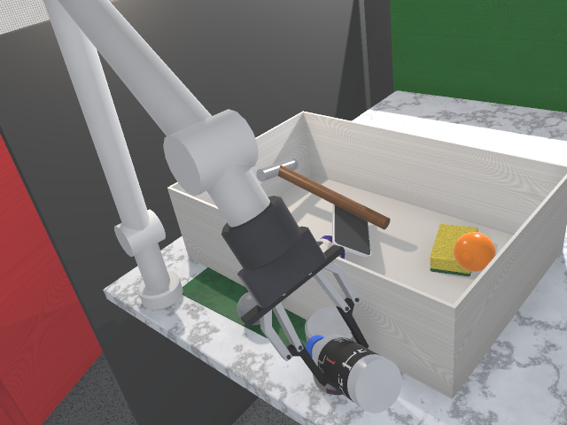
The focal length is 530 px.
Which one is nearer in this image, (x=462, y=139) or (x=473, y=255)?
(x=473, y=255)

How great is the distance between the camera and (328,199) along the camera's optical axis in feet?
3.550

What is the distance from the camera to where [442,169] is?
3.453ft

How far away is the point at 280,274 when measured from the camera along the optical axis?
1.708 feet

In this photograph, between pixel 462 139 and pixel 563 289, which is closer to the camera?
pixel 563 289

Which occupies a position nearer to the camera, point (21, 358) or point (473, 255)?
point (473, 255)

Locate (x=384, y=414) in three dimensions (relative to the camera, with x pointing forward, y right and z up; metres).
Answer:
(0.733, 0.138, -0.278)

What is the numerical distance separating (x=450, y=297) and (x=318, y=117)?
52.5cm

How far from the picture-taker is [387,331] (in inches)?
30.10

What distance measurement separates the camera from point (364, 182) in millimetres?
1221

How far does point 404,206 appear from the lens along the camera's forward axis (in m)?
1.151

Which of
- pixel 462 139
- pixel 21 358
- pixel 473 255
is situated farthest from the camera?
pixel 21 358

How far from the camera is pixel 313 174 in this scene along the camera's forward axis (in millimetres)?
1333

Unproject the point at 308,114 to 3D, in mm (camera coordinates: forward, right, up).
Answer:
(1239, 59, 228)

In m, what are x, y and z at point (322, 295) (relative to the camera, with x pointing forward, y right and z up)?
(0.837, 0.061, -0.130)

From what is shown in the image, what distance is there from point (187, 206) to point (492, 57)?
987 millimetres

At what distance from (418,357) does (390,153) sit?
50.4 centimetres

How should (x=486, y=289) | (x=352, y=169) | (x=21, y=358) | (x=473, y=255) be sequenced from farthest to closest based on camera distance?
(x=21, y=358)
(x=352, y=169)
(x=473, y=255)
(x=486, y=289)

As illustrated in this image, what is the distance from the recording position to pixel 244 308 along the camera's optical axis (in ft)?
2.904

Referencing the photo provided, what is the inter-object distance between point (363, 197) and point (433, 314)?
552mm

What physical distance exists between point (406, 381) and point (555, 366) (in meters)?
0.210

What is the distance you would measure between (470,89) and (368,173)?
582 mm

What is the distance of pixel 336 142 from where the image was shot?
1222 millimetres
